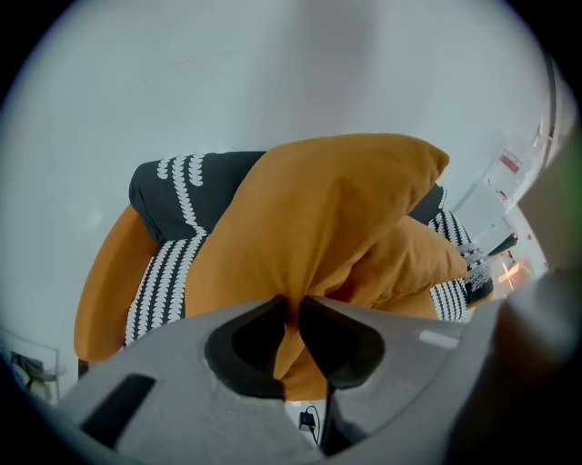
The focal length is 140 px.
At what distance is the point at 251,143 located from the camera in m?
0.386

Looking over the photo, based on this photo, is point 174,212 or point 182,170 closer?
point 182,170

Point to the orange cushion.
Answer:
(336, 210)

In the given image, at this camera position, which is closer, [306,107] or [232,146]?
[306,107]

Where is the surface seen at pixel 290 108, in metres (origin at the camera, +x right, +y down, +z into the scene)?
(-0.004, -0.348, 0.320)

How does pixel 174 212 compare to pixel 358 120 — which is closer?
pixel 358 120

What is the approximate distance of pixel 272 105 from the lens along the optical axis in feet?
1.015

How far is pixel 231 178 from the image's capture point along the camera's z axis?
0.402 meters

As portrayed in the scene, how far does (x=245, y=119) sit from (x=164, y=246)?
0.584 meters

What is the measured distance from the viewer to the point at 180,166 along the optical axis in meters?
0.354

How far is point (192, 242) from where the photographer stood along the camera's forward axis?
499 millimetres

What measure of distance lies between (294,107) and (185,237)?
62.0 cm

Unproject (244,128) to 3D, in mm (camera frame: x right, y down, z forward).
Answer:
(-144, -306, 349)

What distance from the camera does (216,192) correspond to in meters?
0.417

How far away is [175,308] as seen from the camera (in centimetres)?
32.0

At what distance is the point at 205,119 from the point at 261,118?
0.565 ft

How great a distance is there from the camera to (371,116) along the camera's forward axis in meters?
0.336

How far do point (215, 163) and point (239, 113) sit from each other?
0.549 ft
